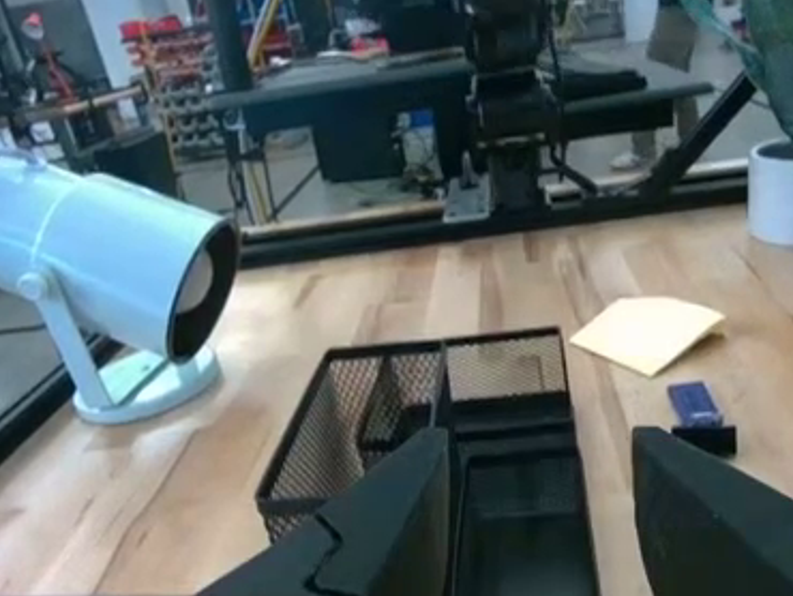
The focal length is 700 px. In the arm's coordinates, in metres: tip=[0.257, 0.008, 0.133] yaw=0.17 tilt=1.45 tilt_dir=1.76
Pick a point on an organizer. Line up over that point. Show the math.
Organizer: pixel (472, 459)
Going straight down, the gripper lands: below the image
Error right in the image ≈ -0.034 m
Error up in the image ≈ 0.201 m
Image right, in the arm's axes = (cos(yaw), sin(yaw)) = (cos(0.17), sin(0.17)) = (0.986, 0.169)
Image up, in the arm's axes = (-sin(yaw), cos(yaw)) = (-0.169, 0.986)
Move = error right · image right + error up · image up = -0.034 · (0.986, 0.169) + 0.201 · (-0.169, 0.986) = (-0.067, 0.192) m
New position = tip + move = (0.257, 0.008) + (-0.067, 0.192) = (0.190, 0.200) m
Distance to move = √((-0.067)² + 0.192²) = 0.203 m
Lined up before moving (within 0.02 m)? 0.203 ≥ 0.02, so no
